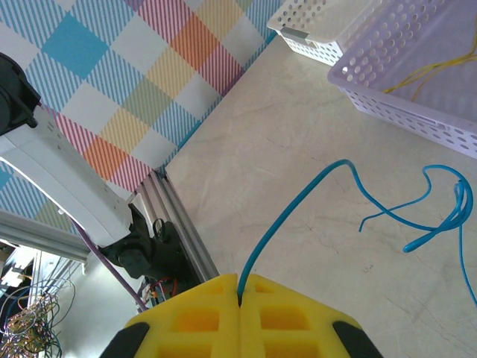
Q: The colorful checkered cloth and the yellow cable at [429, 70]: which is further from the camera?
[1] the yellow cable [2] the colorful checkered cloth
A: 2
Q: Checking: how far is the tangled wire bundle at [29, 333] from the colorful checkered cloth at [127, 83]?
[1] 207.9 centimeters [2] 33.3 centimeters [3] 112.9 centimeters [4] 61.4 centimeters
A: 4
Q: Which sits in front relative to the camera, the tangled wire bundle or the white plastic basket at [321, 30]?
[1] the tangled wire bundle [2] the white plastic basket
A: 2
